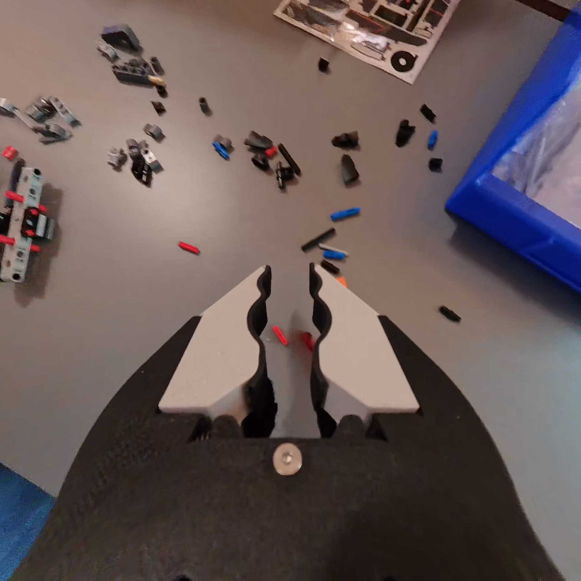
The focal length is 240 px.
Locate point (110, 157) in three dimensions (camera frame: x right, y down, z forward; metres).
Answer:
(-0.145, -0.108, 0.197)

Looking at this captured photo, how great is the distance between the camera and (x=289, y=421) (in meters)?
0.175

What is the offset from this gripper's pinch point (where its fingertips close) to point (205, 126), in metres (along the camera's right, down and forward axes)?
(-0.075, -0.129, 0.061)

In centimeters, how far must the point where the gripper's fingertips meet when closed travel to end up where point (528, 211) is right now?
15.4

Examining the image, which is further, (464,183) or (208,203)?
(208,203)

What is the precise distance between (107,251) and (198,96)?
15.8 cm

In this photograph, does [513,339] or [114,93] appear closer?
[513,339]

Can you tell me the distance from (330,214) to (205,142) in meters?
0.125

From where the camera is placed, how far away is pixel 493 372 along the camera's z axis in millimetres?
186

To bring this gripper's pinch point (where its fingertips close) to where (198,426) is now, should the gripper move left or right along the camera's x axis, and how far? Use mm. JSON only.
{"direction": "left", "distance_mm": 23}

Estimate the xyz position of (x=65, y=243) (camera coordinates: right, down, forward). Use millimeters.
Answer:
(-175, -37, 190)

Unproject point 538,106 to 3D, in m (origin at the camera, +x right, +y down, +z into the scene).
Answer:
(0.125, -0.093, 0.123)

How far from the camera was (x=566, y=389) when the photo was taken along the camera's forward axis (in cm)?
18.6

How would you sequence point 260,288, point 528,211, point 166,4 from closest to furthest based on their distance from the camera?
point 260,288 < point 528,211 < point 166,4

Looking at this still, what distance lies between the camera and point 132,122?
0.211 meters

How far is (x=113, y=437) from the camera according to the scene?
0.056 metres

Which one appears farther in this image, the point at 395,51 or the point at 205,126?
the point at 395,51

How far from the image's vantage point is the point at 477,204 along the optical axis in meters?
0.168

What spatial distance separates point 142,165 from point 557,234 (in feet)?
0.975

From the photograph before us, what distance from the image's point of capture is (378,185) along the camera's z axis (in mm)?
211

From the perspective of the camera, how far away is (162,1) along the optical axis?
23.4 cm

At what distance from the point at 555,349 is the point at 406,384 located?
215mm

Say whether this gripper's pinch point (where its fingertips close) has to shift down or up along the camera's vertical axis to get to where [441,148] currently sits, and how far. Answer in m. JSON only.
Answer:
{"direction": "up", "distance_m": 0.113}

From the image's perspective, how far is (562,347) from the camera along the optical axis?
192mm

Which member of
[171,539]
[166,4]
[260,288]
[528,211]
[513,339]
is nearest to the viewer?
[171,539]

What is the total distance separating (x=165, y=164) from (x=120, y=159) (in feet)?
0.118

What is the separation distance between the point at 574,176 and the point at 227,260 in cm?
24.1
